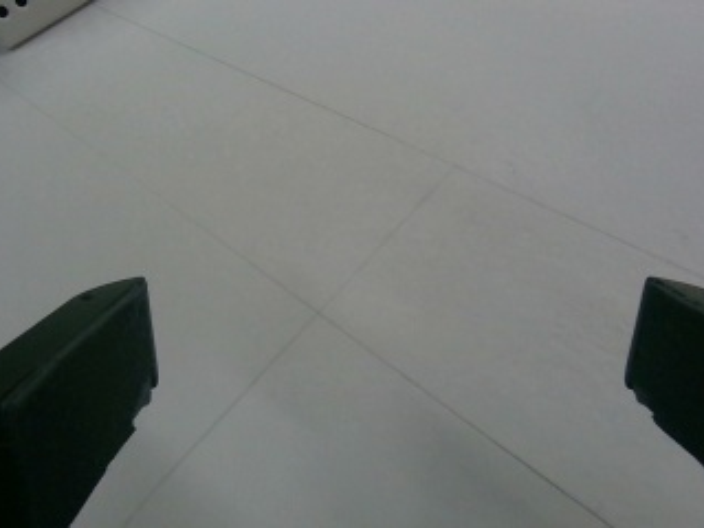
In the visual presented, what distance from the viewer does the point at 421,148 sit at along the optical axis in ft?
0.73

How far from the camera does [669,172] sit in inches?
7.74

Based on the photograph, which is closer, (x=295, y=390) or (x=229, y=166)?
(x=295, y=390)

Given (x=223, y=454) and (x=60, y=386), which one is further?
(x=223, y=454)

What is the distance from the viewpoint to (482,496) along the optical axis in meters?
0.14

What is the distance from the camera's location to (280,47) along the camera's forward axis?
0.950ft

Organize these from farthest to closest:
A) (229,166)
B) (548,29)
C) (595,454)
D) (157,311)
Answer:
(548,29) → (229,166) → (157,311) → (595,454)

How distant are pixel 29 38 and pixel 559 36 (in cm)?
36.0

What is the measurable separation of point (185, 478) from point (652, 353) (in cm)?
14.0

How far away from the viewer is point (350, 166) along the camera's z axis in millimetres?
224

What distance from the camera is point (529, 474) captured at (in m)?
0.14

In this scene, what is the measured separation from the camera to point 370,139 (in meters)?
0.23

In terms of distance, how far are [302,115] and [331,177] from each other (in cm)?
5.0

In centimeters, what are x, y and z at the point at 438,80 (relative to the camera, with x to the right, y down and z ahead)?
(4.5, -9.6, 25.0)

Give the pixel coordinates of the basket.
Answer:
(20, 16)

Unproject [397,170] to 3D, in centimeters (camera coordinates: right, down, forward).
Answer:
(2.0, -4.3, 21.9)

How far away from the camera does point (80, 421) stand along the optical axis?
0.07 metres
